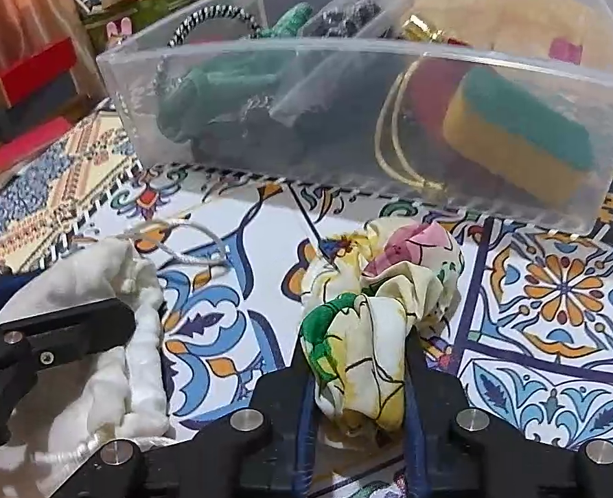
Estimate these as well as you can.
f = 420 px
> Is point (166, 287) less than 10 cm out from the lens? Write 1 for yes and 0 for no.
0
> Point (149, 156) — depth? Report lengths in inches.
9.7 in
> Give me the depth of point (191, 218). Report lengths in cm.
20.6 cm
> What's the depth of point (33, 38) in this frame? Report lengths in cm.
137.2 cm
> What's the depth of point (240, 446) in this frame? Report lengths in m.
0.072 m
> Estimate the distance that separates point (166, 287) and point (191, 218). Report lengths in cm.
4.4 cm
